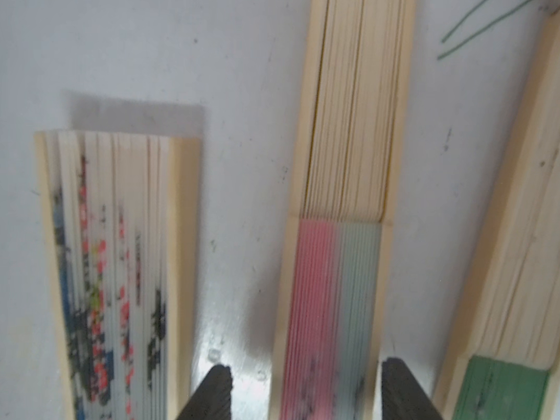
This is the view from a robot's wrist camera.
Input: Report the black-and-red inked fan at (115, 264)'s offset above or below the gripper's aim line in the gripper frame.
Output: 0.028 m up.
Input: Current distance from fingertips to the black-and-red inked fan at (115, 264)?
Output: 0.050 m.
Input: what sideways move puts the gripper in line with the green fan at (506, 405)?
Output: 0.066 m right.
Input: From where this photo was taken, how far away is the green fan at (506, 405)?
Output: 0.097 m.
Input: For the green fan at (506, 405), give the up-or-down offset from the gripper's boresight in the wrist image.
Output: 0.008 m down.
